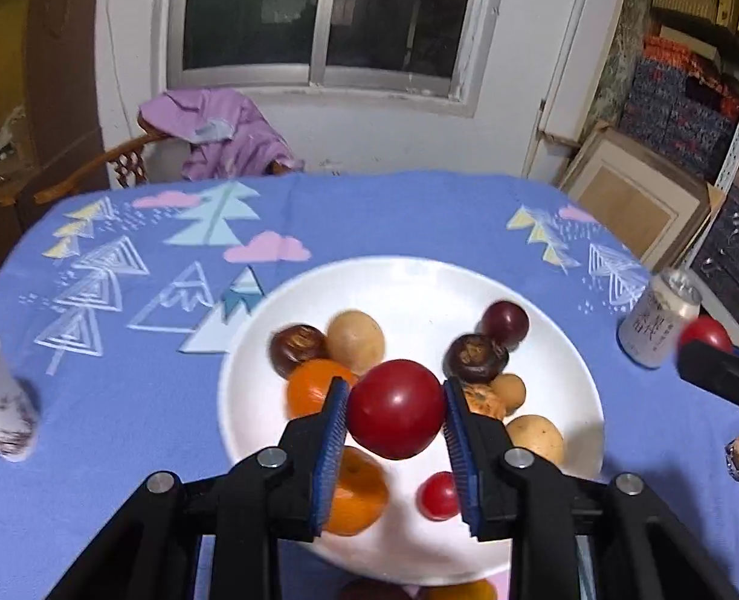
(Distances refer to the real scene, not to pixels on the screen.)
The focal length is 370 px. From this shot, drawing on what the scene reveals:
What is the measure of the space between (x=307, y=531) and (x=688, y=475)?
13.09 inches

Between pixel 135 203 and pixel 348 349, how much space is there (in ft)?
1.240

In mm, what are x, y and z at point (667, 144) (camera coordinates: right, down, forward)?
(1109, -590, 970)

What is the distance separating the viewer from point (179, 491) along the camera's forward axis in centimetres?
6.7

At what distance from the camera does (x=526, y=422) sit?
0.207 m

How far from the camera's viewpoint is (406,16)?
1.055 metres

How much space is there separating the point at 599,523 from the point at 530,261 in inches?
15.30

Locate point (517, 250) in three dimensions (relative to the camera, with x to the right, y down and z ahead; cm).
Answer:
(17.8, -6.0, 42.2)

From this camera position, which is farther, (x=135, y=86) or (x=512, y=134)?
(x=512, y=134)

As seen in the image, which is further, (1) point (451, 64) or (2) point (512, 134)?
(2) point (512, 134)

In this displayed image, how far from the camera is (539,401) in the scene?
0.254 m

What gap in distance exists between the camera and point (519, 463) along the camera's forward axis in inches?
2.87

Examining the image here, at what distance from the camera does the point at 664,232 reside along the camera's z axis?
0.900 metres

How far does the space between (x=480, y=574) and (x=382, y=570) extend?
0.047 meters

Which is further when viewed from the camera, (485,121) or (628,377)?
(485,121)

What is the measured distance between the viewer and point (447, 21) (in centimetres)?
107.6

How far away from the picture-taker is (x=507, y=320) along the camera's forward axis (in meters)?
0.272

